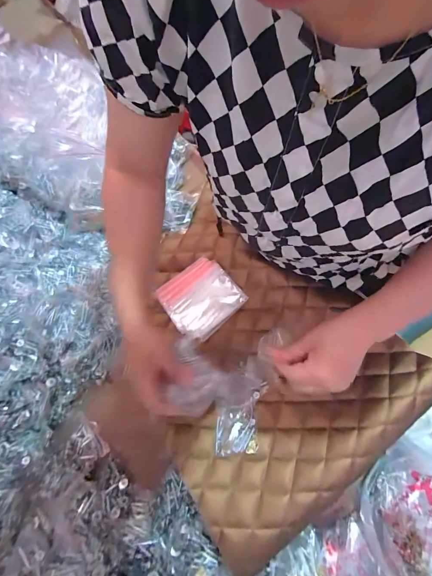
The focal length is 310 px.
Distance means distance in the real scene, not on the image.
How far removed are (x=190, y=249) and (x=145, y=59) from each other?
17.38 inches

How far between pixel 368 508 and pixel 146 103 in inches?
23.25

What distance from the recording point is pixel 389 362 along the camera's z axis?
1.658ft

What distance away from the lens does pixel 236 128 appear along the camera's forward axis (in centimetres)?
24.3

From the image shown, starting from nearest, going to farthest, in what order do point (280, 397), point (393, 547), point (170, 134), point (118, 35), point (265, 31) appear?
point (265, 31)
point (118, 35)
point (170, 134)
point (393, 547)
point (280, 397)

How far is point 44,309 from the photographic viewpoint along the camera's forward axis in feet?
1.870

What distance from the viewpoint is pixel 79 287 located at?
1.995 ft

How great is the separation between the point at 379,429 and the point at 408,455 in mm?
60

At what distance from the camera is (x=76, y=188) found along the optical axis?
627 millimetres

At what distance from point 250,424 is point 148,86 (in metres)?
0.479

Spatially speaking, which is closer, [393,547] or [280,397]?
[393,547]

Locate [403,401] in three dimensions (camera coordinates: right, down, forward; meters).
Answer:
(0.288, 0.170, 0.463)

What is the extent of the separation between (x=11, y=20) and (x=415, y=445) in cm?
160.6

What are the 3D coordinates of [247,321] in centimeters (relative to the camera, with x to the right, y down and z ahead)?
(6.3, 5.9, 58.5)

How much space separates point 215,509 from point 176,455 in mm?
89

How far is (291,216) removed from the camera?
0.294m

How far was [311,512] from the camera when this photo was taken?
1.516 ft

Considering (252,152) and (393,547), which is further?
(393,547)

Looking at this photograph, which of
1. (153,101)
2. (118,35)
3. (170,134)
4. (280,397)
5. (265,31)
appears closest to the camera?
(265,31)

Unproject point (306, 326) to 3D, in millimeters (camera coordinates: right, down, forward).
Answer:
(166, 65, 548)

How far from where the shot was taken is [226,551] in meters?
0.453

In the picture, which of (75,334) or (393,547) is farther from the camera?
(75,334)

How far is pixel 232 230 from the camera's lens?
64.2 centimetres
